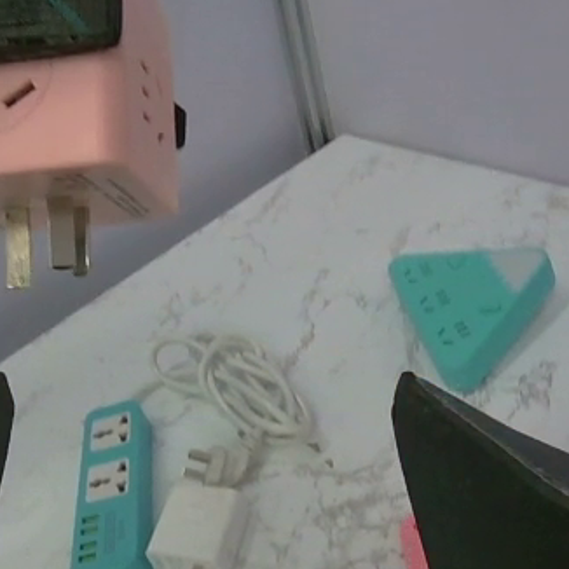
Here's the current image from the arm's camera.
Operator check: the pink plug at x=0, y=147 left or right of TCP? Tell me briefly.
Measured against the claw, the pink plug at x=0, y=147 lies left.
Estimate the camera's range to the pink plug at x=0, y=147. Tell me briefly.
The camera sees the pink plug at x=0, y=147 at a depth of 14.3 cm.
